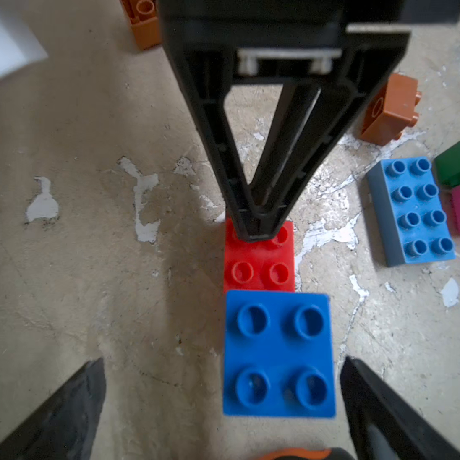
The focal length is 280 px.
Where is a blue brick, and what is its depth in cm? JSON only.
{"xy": [278, 350], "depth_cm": 8.3}
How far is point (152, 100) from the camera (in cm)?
21.4
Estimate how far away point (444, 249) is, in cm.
16.9
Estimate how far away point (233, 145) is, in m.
0.087
